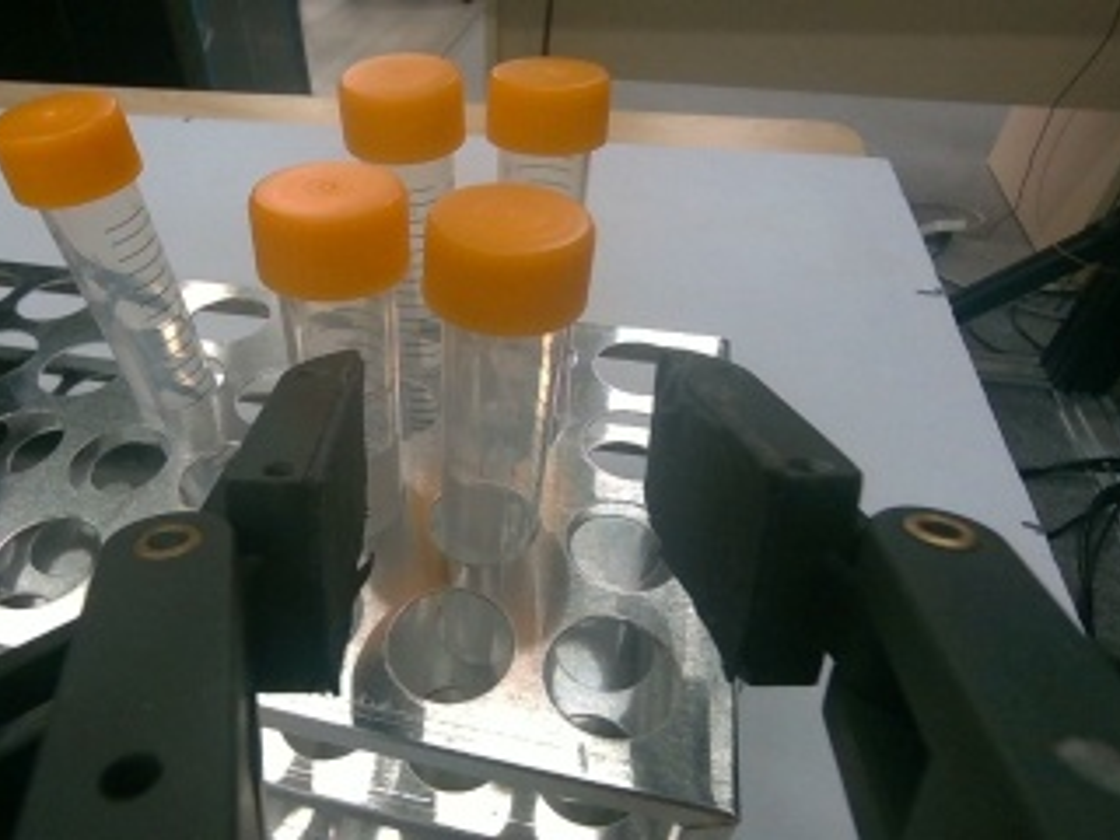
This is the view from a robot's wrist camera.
- Which direction, right or left, gets the orange cap at (61, 141) over to the orange-capped tube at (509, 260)?
- Right
- Assess: is the orange cap at (61, 141) too wide for a finger spread of 0.8 cm? Return a boolean.
- True
